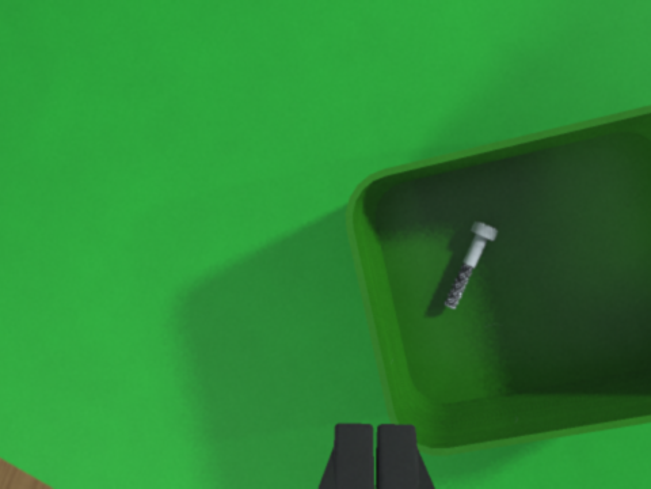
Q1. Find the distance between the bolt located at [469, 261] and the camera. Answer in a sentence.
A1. The estimated depth of the bolt located at [469, 261] from the camera is 12.7 inches.

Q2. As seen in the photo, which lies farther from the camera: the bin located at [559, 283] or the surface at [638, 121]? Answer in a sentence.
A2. Of the bin located at [559, 283] and the surface at [638, 121], the one with the larger depth is the bin located at [559, 283].

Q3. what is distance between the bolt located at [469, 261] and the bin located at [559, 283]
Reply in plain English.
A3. Straight-line distance, the bolt located at [469, 261] to the bin located at [559, 283]: 1.7 inches.

